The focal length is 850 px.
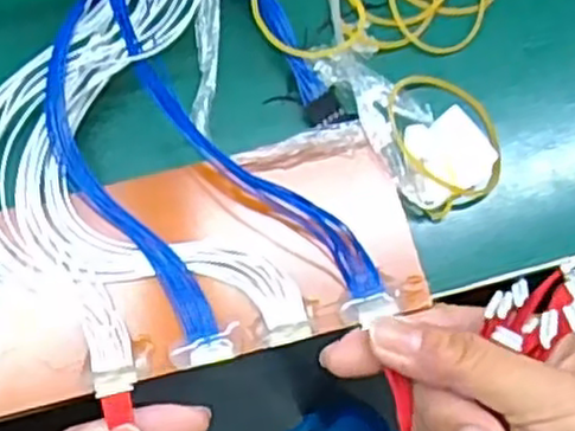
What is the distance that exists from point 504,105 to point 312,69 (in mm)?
77

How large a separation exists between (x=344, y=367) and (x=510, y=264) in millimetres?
81

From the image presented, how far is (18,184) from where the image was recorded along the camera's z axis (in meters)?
0.312

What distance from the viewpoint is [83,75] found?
1.031 ft

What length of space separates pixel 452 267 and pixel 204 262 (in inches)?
3.68

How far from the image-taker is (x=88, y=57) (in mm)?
315

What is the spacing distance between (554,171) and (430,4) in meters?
0.082

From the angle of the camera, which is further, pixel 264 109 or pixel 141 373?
pixel 264 109

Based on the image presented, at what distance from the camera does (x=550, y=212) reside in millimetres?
331

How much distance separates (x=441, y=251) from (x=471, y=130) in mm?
47

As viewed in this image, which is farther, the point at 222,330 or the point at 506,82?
the point at 506,82

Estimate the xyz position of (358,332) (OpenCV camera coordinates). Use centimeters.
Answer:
(2.5, 4.1, 30.0)

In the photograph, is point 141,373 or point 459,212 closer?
point 141,373

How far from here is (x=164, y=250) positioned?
30.6 centimetres

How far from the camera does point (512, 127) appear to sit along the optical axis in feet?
1.091

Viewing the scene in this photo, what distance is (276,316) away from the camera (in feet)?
0.987

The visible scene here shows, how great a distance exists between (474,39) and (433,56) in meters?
0.018

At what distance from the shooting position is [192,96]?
0.328 meters

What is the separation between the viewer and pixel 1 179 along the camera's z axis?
31.2 cm

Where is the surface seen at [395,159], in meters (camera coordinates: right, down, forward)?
(0.040, -0.021, 0.315)

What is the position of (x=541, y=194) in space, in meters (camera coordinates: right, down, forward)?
(0.098, -0.008, 0.331)
